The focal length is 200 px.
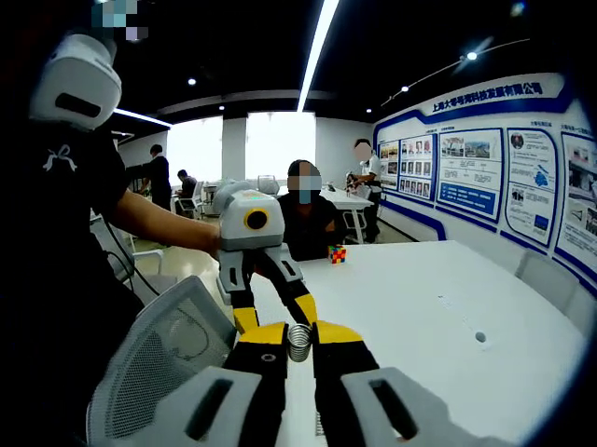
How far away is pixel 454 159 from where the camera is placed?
75.99 inches

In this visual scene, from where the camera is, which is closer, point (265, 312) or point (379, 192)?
point (265, 312)

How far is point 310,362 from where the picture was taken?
0.320m

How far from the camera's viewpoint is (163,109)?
10.449ft

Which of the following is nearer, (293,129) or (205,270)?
(205,270)

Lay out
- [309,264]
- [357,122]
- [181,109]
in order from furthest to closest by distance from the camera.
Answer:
[357,122] > [181,109] > [309,264]

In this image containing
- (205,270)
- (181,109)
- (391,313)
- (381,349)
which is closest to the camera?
(381,349)

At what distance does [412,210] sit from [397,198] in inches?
21.84

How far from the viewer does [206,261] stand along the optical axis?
241.2 centimetres

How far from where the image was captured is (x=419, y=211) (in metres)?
2.910

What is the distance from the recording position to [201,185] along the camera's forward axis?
12.603 feet

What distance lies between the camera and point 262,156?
4474mm

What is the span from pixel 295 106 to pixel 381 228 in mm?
3461

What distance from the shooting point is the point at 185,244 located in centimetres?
29.7

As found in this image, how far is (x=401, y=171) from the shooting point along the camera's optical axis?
335.9cm

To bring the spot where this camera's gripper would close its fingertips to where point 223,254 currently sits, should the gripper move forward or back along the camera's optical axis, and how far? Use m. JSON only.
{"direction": "forward", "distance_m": 0.091}

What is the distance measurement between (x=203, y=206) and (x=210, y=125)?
2131 millimetres

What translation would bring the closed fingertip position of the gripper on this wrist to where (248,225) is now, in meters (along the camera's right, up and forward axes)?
(-0.062, 0.067, 0.085)

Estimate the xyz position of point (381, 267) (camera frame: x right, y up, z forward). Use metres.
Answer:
(0.302, -0.140, 0.700)

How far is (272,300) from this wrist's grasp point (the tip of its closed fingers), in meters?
0.423

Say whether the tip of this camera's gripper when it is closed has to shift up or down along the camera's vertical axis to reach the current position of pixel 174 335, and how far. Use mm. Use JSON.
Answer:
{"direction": "down", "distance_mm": 124}

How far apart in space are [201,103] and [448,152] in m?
4.812

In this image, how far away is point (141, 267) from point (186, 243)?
105.85 inches

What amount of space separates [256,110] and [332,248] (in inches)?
186.31

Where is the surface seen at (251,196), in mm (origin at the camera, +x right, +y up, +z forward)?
(-56, 38, 214)

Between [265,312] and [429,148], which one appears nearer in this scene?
[265,312]

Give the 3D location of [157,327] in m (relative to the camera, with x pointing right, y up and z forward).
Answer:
(-0.239, -0.160, 0.231)
